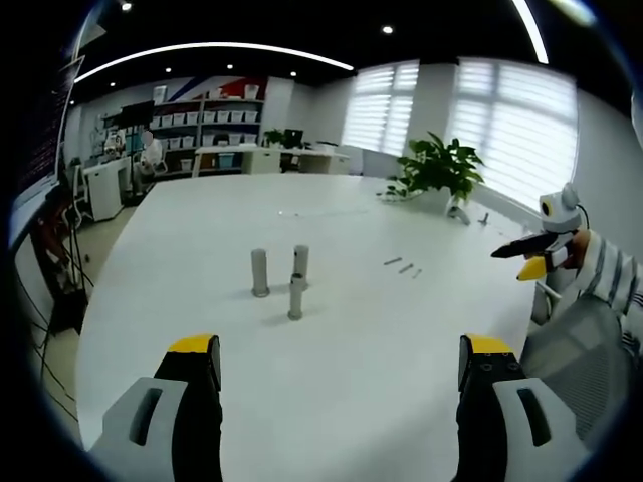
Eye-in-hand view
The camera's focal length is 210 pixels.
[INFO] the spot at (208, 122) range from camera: 346.9 centimeters.
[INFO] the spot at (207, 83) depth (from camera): 315.6 centimeters.
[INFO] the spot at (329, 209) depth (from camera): 63.6 centimeters.
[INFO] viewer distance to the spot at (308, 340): 22.4 centimeters.
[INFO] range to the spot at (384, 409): 15.7 centimeters.
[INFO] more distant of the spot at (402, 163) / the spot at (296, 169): The spot at (296, 169).
